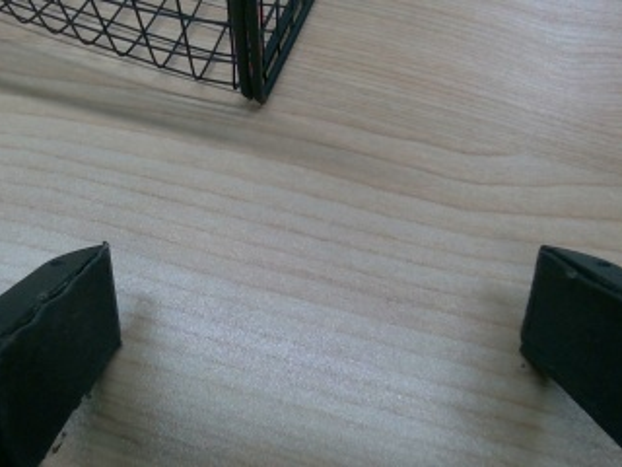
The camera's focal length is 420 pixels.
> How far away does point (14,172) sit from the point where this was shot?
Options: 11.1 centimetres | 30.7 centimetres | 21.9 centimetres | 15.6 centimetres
11.1 centimetres
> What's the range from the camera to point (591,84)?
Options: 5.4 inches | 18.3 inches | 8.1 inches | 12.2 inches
5.4 inches
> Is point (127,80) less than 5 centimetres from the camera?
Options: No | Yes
No
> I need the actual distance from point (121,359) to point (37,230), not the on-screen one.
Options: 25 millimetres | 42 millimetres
42 millimetres
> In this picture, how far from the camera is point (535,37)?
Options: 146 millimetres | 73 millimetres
146 millimetres
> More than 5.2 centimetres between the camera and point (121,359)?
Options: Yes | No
Yes
